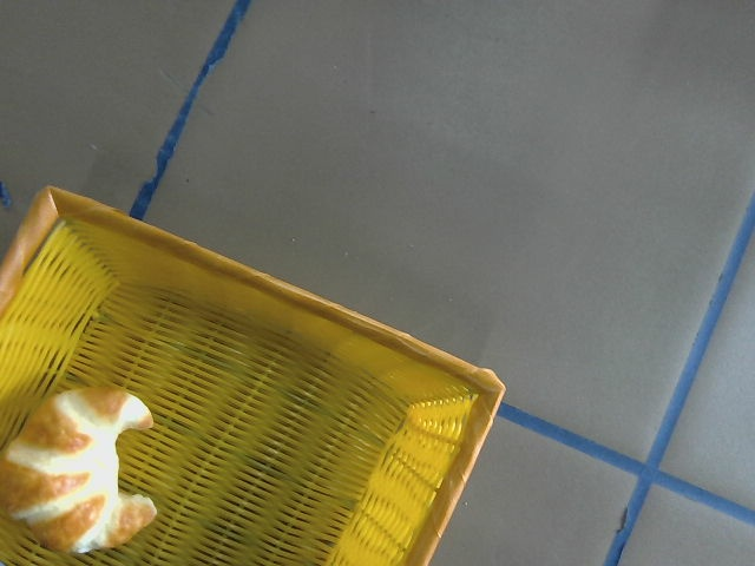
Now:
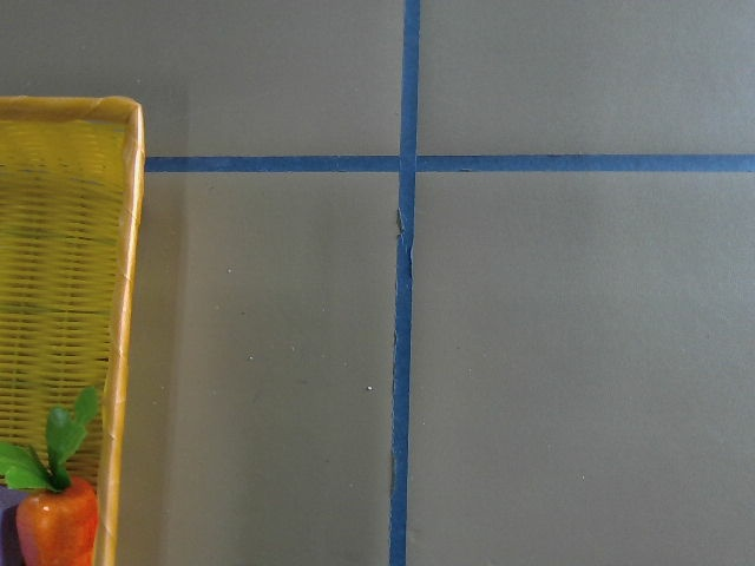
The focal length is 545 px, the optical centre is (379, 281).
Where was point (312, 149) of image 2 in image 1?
[576, 426]
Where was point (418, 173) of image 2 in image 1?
[653, 485]
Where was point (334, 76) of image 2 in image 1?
[618, 372]
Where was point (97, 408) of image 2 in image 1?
out of view
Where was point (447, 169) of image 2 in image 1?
[677, 490]
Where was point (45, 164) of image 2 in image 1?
[352, 353]
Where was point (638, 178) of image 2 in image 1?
out of view
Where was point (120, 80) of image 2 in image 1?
[434, 290]
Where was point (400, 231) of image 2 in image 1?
[621, 527]
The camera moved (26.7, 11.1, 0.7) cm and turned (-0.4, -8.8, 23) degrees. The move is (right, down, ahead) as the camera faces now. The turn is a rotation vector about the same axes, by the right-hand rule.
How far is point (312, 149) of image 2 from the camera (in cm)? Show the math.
In image 1: (576, 426)
Lens distortion: small
Corrected for the turn = (576, 426) rotated by (0.4, 8.8, -23) degrees = (720, 321)
Disparity in x = 720 − 312 = 408 px
Pixels from centre = 720 − 379 = 341 px
Depth = (focal length × move right − pixels from centre × move ahead) ÷ disparity = (545 × 26.7 − 341 × 0.7) ÷ 408 = (14551.5 − 238.7) ÷ 408 = 14312.8 ÷ 408 = 35.1 cm
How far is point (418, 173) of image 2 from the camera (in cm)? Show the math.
In image 1: (653, 485)
Lens distortion: small
Corrected for the turn = (653, 485) rotated by (0.4, 8.8, -23) degrees = (831, 349)
Disparity in x = 831 − 418 = 413 px
Pixels from centre = 831 − 379 = 452 px
Depth = (focal length × move right − pixels from centre × move ahead) ÷ disparity = (545 × 26.7 − 452 × 0.7) ÷ 413 = (14551.5 − 316.4) ÷ 413 = 14235.1 ÷ 413 = 34.5 cm
